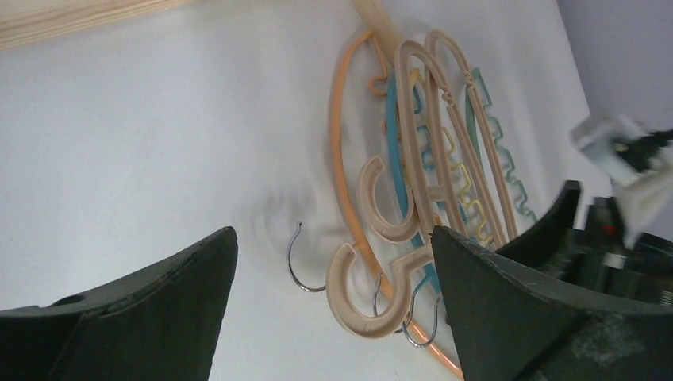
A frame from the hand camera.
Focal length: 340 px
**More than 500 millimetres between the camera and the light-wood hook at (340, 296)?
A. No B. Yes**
A

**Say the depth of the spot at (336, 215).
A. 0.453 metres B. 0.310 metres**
B

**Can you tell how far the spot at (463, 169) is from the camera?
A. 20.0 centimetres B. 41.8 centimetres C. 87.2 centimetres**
B

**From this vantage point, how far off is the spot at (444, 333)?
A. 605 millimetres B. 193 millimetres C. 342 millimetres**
C

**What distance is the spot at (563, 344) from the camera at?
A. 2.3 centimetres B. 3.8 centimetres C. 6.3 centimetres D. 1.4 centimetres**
C

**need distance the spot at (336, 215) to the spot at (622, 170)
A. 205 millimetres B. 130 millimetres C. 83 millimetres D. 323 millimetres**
A

